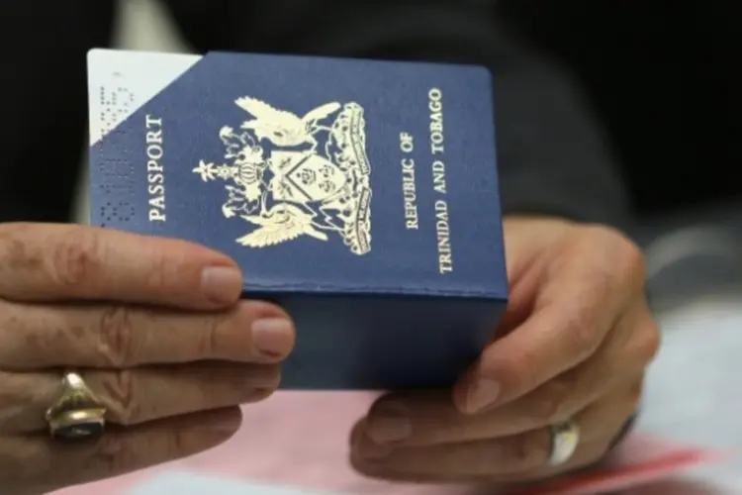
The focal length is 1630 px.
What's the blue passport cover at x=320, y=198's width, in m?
0.100
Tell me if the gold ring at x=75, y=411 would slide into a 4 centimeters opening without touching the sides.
Yep
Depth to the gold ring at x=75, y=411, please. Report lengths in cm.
46.8
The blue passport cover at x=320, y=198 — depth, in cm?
47.4
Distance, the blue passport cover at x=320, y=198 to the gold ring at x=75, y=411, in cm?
9.3
